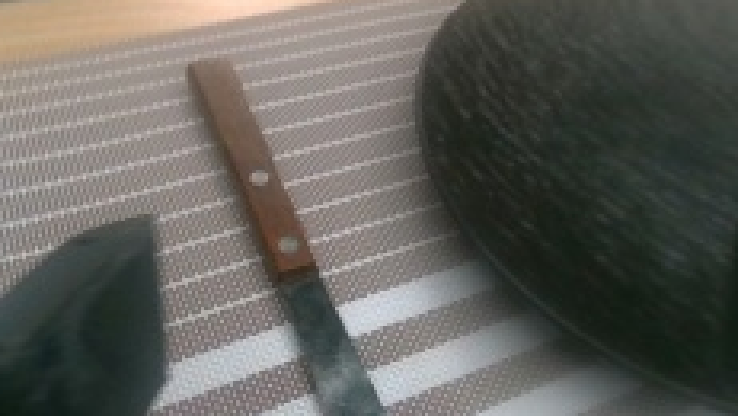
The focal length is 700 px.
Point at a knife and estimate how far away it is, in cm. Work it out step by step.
Location: (333, 353)
Endpoints: (301, 359), (351, 338)
Size in the image = sqrt((351 - 301)^2 + (359 - 338)^2) = 54 px
Actual size ≈ 1.5 cm
Distance from the camera = focal length * actual size / size in the image = 700 * 1.5 / 54 = 19.4 cm
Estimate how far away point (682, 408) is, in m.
0.195
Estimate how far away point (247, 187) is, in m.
0.220
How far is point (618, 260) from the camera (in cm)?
21.0
